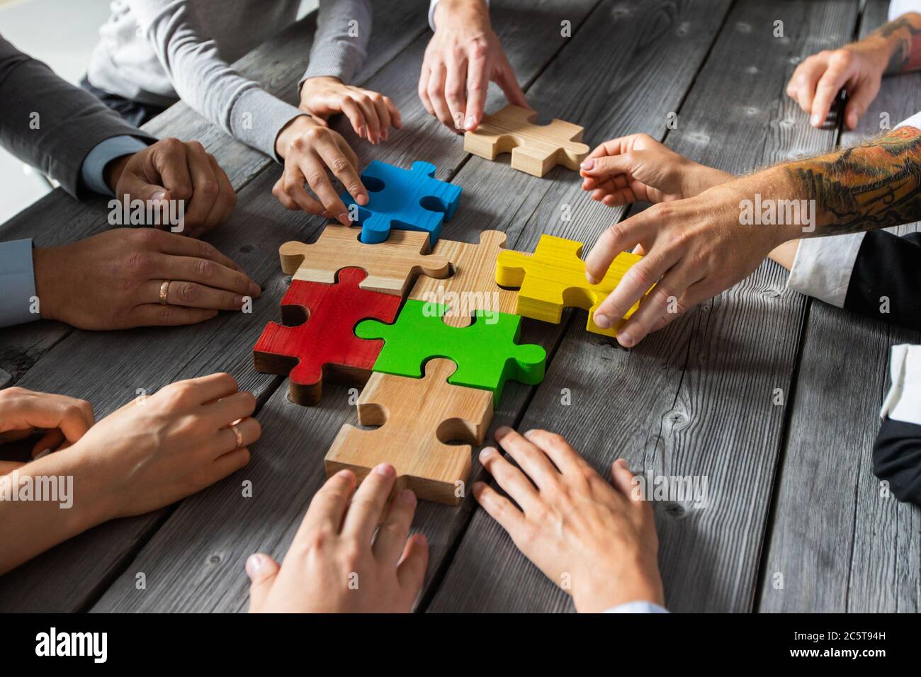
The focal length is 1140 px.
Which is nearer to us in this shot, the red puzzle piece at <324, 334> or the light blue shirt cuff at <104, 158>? Going with the red puzzle piece.
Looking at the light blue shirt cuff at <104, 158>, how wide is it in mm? Maybe 66 mm.
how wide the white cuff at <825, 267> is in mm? I'd estimate 70 mm.
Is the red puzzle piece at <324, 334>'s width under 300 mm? yes
